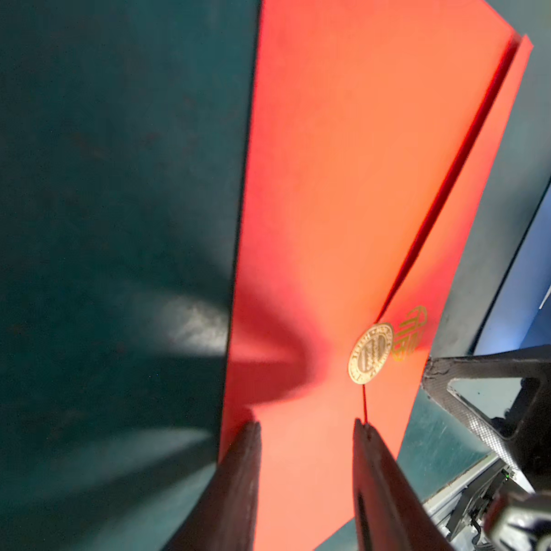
the red envelope @ column 386, row 83 camera range (centimetres) ... 8.1
Image-frame vertical shift to point the fingers at the red envelope @ column 386, row 83 ... up
fingertip-to-red envelope @ column 386, row 83 lateral offset (centimetres; count right as positive) ... +2.0
